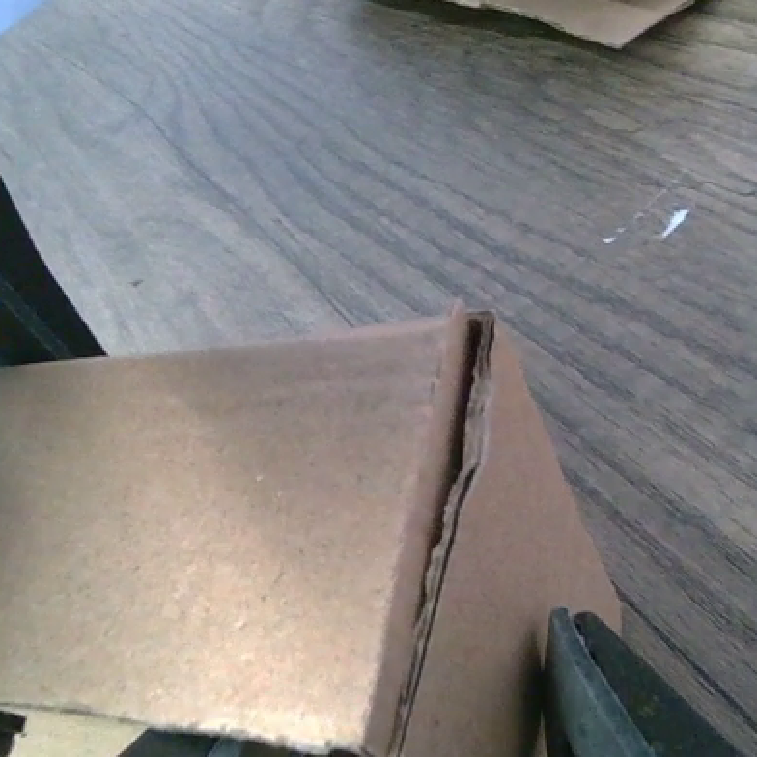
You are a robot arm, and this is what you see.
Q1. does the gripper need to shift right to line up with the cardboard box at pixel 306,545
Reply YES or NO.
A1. NO.

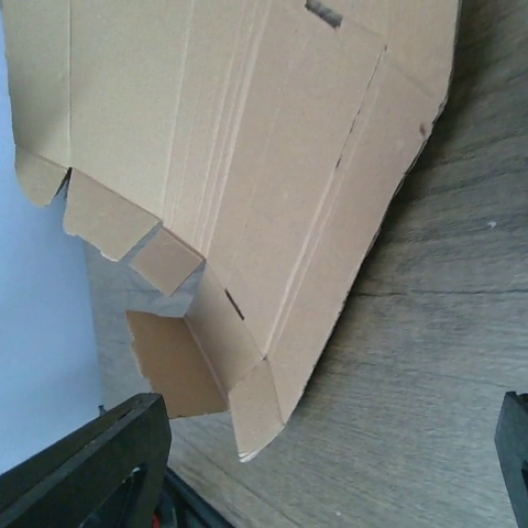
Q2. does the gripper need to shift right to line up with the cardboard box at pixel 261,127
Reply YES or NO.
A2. NO.

